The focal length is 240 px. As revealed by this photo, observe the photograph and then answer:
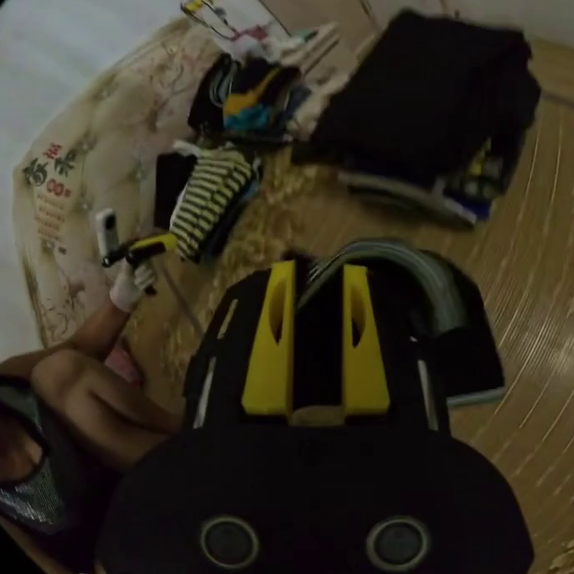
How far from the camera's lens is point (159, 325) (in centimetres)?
87.5

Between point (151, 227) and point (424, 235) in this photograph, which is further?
point (151, 227)

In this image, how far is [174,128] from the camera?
34.22 inches

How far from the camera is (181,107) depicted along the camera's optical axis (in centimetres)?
83.0

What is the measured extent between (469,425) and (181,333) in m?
0.81

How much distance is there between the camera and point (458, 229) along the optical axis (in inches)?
13.25

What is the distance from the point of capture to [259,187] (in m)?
0.69

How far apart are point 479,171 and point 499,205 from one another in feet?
0.48

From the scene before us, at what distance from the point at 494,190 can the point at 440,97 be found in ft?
0.47

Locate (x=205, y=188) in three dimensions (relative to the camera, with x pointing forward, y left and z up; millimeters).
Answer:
(629, 240, 277)

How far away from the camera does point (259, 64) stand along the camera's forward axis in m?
0.52

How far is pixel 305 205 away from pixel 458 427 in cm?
56.0

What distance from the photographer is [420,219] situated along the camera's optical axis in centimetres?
38.4

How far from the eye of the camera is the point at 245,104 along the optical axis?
53.0 centimetres

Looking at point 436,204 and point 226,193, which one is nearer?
point 436,204

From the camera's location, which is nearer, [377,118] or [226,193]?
[377,118]

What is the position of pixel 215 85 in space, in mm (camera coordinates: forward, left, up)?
(603, 264, 664)

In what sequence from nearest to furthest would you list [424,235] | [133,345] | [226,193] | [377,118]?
[377,118] → [424,235] → [226,193] → [133,345]

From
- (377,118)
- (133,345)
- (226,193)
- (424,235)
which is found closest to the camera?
(377,118)

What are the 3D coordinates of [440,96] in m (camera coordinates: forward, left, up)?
(0.193, -0.185, 0.239)

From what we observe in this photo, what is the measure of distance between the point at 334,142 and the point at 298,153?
1.018ft

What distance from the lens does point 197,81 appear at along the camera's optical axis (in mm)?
794

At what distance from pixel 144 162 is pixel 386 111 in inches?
41.40
